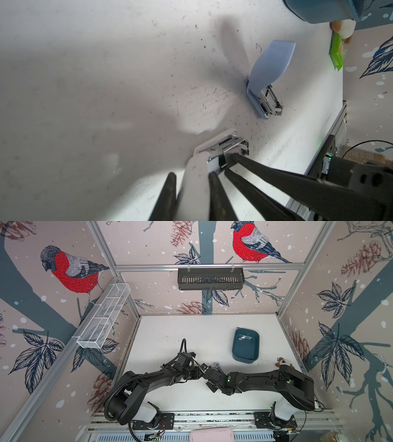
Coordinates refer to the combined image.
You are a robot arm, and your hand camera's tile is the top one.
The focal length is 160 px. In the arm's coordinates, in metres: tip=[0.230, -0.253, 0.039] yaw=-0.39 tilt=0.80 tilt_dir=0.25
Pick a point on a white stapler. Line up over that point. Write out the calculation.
White stapler: pixel (194, 195)
Where the gripper would land: (165, 163)
Error right in the picture ≈ -0.013 m (measured parallel to the ground, though from here the point appears right of the landing spot)
Error up in the picture ≈ 0.006 m (measured parallel to the ground, though from here the point appears below the landing spot)
Picture right, in the arm's axes = (cos(yaw), sin(yaw)) = (cos(-0.39), sin(-0.39)) = (0.925, -0.380)
Picture up, in the arm's axes = (-sin(yaw), cos(yaw)) = (0.380, 0.925)
Move = error right · picture right + error up · picture up = -0.013 · (0.925, -0.380) + 0.006 · (0.380, 0.925) = (-0.010, 0.010) m
New position = tip + move = (0.230, -0.253) + (-0.010, 0.010) = (0.220, -0.243) m
Distance to move = √((-0.010)² + 0.010²) = 0.014 m
Lined up before moving (within 0.02 m)? 0.014 < 0.02, so yes
